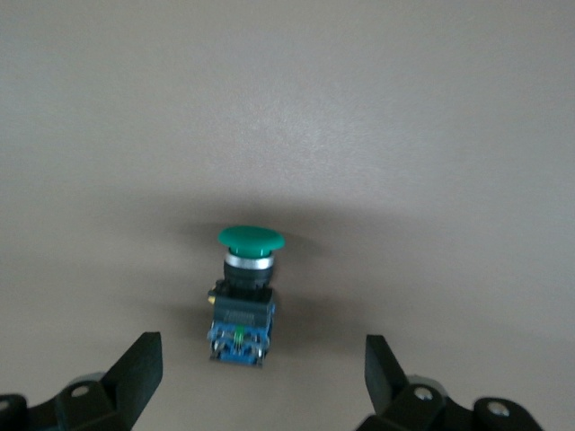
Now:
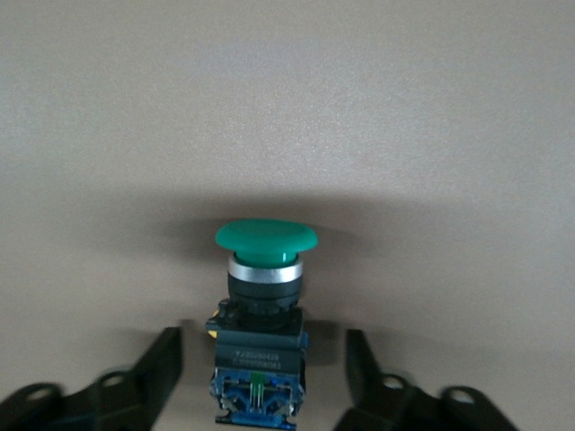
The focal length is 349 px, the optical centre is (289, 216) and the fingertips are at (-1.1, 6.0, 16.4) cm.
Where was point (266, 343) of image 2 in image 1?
[247, 307]
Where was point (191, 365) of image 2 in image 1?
[195, 321]
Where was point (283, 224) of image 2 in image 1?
[263, 230]
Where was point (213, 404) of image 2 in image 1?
[209, 348]
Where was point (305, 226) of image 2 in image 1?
[278, 233]
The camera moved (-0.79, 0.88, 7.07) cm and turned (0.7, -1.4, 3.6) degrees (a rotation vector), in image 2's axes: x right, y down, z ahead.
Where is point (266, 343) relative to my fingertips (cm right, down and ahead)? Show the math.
In image 1: (247, 307)
Lens distortion: small
Without the rotation = (247, 307) rotated by (-0.7, 1.4, -3.6) degrees = (261, 314)
Disparity in y = 314 − 343 = -29 px
Pixels from centre = 314 − 216 = 98 px
Depth = (focal length × move down − pixels from centre × move ahead) ÷ disparity = (349 × 0.88 − 98 × 7.07) ÷ (-29) = (307.12 − 692.86) ÷ (-29) = -385.74 ÷ (-29) = 13.3 cm
Right of the camera = (x − centre x) × depth ÷ focal length = (266 − 289) × 13.3 ÷ 349 = -0.9 cm
Down from the camera = (y − centre y) × depth ÷ focal length = (343 − 216) × 13.3 ÷ 349 = 4.8 cm
From the fingertips = (right, down, depth) − fingertips = (-0.9, 4.8, 13.3) − (-1.1, 6.0, 16.4) = (0.2, -1.2, -3.1) cm
Between the fingers? maybe
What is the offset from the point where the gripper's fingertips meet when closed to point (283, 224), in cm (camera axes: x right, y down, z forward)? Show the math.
In image 1: (263, 230)
Lens distortion: small
Without the rotation = (263, 230) rotated by (-0.7, 1.4, -3.6) degrees = (273, 236)
Disparity in y = 236 − 224 = 12 px
Pixels from centre = 236 − 216 = 20 px
Depth = (focal length × move down − pixels from centre × move ahead) ÷ disparity = (349 × 0.88 − 20 × 7.07) ÷ 12 = (307.12 − 141.4) ÷ 12 = 165.72 ÷ 12 = 13.8 cm
Right of the camera = (x − centre x) × depth ÷ focal length = (283 − 289) × 13.8 ÷ 349 = -0.2 cm
Down from the camera = (y − centre y) × depth ÷ focal length = (224 − 216) × 13.8 ÷ 349 = 0.3 cm
From the fingertips = (right, down, depth) − fingertips = (-0.2, 0.3, 13.8) − (-1.1, 6.0, 16.4) = (0.9, -5.7, -2.6) cm
Between the fingers? no
